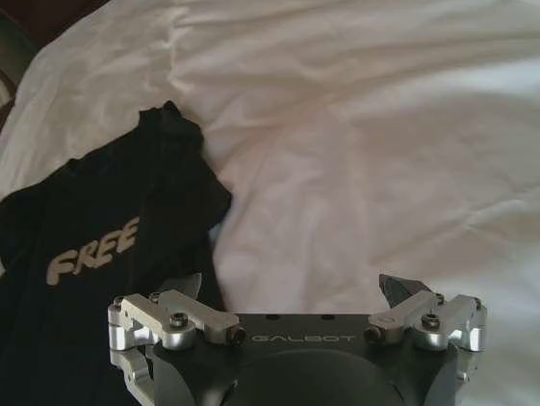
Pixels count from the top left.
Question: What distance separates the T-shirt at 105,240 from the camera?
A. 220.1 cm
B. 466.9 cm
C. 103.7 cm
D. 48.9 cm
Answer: D.

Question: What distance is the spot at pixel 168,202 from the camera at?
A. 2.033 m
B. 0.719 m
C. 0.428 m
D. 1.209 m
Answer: C.

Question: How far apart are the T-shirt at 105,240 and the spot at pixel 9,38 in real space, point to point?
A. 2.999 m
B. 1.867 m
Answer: A.

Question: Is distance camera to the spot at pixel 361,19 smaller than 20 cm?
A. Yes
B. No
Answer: B.

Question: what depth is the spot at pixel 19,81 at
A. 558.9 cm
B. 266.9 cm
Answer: B.

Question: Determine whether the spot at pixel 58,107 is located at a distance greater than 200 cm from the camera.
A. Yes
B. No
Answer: B.

